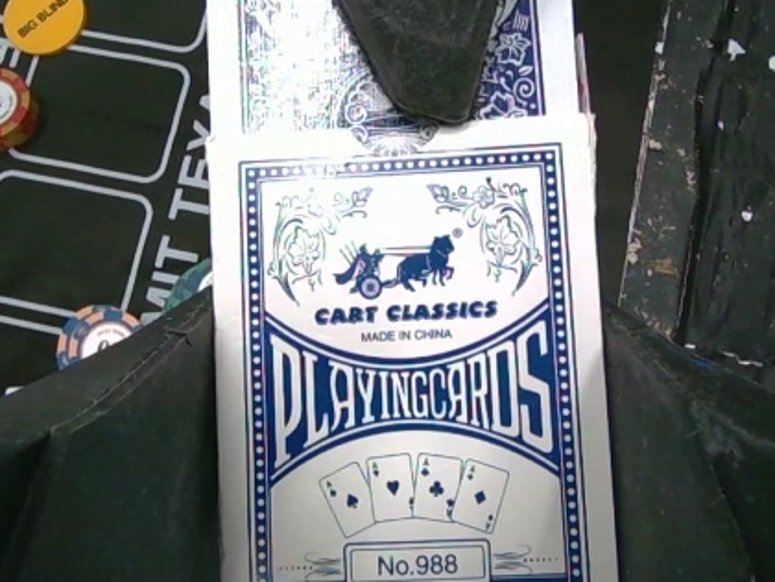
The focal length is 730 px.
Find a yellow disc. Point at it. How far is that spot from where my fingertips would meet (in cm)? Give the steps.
Where the fingertips would meet: pixel (407, 303), depth ≈ 14.9 cm
Yellow disc: pixel (47, 10), depth ≈ 41.8 cm
Ahead = object depth - fingertip depth = 41.8 - 14.9 = 26.9 cm
Right of the fingertips ≈ -21.3 cm
Down from the fingertips ≈ -13.7 cm
Total distance = √(ahead² + right² + down²) = √(26.9² + (-21.3)² + (-13.7)²) = 36.9 cm
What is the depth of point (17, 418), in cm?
7.7
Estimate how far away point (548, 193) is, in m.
0.120
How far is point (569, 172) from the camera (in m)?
0.120
